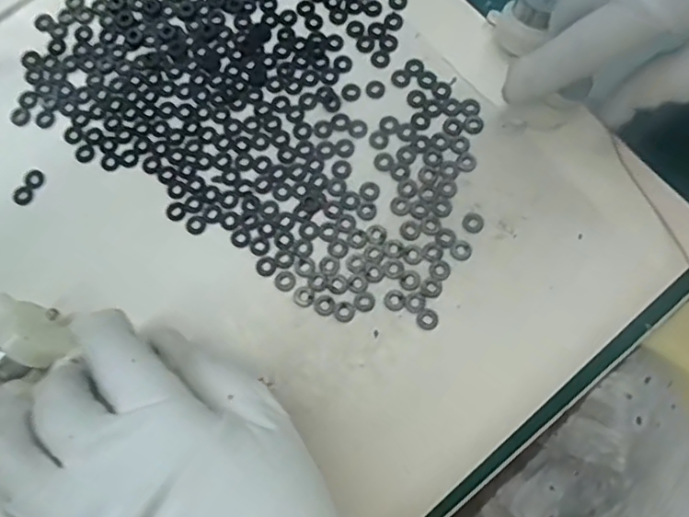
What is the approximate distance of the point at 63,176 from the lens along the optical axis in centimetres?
30.4

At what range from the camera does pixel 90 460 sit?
7.48 inches

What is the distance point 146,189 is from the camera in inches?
11.86

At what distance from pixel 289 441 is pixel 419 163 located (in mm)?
162

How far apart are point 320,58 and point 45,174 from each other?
0.16 meters

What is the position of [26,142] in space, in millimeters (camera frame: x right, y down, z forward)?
(-176, -64, 308)

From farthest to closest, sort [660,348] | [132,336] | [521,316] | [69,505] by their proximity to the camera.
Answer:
[521,316], [660,348], [132,336], [69,505]

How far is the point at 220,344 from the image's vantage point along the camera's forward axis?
0.910 ft

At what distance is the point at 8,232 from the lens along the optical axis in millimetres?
294

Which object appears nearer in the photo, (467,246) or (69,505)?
(69,505)

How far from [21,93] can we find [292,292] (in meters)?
0.19

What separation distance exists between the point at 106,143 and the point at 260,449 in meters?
0.20

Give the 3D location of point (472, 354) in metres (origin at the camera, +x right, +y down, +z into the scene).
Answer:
(0.062, 0.048, 0.276)

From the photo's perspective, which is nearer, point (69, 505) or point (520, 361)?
point (69, 505)

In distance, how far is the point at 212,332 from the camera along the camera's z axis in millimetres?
279

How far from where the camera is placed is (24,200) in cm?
29.9

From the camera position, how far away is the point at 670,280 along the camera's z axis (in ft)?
0.92

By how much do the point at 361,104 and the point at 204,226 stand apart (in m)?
0.11

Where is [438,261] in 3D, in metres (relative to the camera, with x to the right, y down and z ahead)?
(0.048, 0.002, 0.288)

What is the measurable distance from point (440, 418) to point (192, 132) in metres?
0.20

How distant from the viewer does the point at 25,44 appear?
32.2cm

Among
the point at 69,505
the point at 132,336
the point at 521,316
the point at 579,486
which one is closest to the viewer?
the point at 69,505

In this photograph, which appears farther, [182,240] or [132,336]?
[182,240]
